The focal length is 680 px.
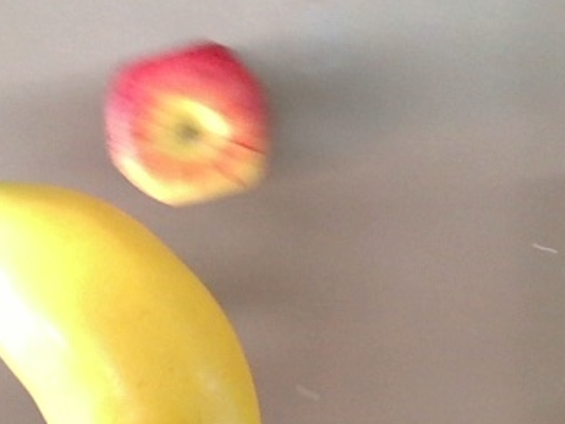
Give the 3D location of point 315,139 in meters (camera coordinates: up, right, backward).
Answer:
(0.035, 0.016, -0.334)

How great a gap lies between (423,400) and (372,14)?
207 mm

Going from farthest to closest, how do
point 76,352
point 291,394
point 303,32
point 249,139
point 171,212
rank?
point 291,394
point 171,212
point 303,32
point 249,139
point 76,352

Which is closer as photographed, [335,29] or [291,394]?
[335,29]

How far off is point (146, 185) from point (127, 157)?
14mm

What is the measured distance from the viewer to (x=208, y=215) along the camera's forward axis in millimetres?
341

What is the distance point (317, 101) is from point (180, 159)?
8.6 centimetres

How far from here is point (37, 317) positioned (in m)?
0.114

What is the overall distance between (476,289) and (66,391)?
28.4 cm

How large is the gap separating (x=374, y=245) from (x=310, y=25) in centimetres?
11.3

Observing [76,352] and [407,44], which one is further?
[407,44]

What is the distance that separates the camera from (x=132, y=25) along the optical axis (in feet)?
1.025

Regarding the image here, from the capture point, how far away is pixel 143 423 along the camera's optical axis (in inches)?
4.40

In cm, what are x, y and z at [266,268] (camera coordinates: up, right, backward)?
(-2.9, -0.9, -35.1)

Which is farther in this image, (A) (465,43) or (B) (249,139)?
(A) (465,43)

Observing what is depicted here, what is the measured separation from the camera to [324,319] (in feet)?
1.187

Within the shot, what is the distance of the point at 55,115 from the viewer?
12.66 inches

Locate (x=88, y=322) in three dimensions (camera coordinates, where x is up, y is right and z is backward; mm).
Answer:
(-19, -33, -113)

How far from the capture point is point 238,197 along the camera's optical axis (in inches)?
13.37

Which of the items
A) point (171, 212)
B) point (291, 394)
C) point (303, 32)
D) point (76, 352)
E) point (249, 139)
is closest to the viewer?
point (76, 352)

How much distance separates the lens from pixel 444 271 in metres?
0.358

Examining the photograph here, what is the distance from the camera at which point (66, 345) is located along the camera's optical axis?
0.113 meters

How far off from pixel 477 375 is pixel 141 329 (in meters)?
0.301
